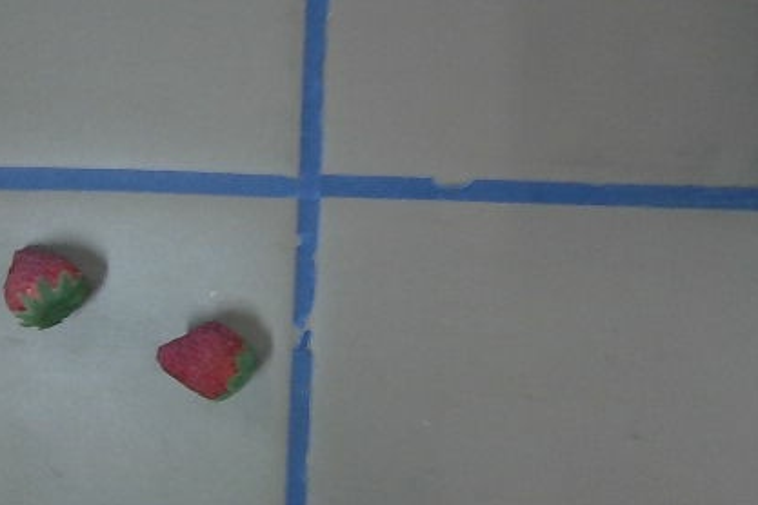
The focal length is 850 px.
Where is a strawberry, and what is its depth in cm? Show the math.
Position in the image: (46, 286)
Edge pixels: (13, 260), (67, 314)
Size in pixels = sqrt((67 - 13)^2 + (314 - 260)^2) = 76 px
Actual size ≈ 3.1 cm
Depth = focal length * actual size / size in pixels = 850 * 3.1 / 76 = 34.7 cm
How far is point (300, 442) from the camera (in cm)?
37.9
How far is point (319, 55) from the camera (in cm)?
35.7
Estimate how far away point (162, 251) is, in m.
0.37
